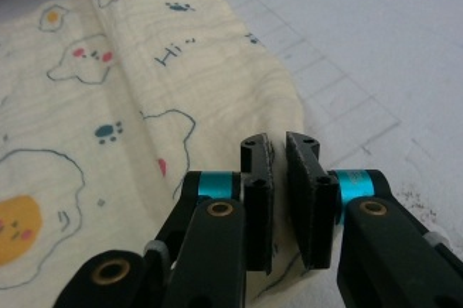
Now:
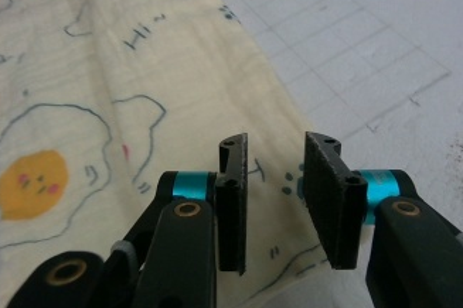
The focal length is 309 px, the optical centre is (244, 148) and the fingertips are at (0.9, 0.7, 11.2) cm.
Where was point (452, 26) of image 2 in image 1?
[404, 76]
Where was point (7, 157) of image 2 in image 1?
out of view
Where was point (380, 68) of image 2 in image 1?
[336, 117]
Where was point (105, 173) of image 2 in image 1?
[76, 218]
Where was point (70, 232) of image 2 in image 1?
[40, 278]
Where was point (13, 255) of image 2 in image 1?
out of view
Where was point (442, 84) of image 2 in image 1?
[392, 133]
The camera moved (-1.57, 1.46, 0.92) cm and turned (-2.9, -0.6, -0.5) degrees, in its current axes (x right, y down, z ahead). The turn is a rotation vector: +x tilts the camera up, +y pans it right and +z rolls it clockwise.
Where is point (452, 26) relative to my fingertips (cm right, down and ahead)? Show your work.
Same point in image 1: (404, 76)
Lens distortion: small
Without the rotation = (404, 76) rotated by (2.9, 0.6, 0.5) degrees = (411, 60)
Shift in x = 411 − 452 = -41 px
Pixels from centre = 411 − 244 = 167 px
Depth = (focal length × move right − pixels from centre × move ahead) ÷ shift = (309 × (-1.57) − 167 × 0.92) ÷ (-41) = (-485.13 − 153.64) ÷ (-41) = -638.77 ÷ (-41) = 15.6 cm
Right of the camera = (x − centre x) × depth ÷ focal length = (452 − 244) × 15.6 ÷ 309 = 10.5 cm
Down from the camera = (y − centre y) × depth ÷ focal length = (26 − 148) × 15.6 ÷ 309 = -6.2 cm
Offset = (right, down, depth) − fingertips = (10.5, -6.2, 15.6) − (0.9, 0.7, 11.2) = (9.6, -6.9, 4.4) cm
Would closing now pinch that exact spot? no
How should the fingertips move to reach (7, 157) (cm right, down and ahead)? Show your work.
Same point in image 1: out of view, so can't triangulate
Depth ≈ 15.6 cm
Right of the camera = (x − centre x) × depth ÷ focal length = (7 − 244) × 15.6 ÷ 309 = -12.0 cm
Down from the camera = (y − centre y) × depth ÷ focal length = (157 − 148) × 15.6 ÷ 309 = 0.5 cm
Offset = (right, down, depth) − fingertips = (-12.0, 0.5, 15.6) − (0.9, 0.7, 11.2) = (-12.9, -0.2, 4.4) cm
Would closing now pinch that exact spot? no
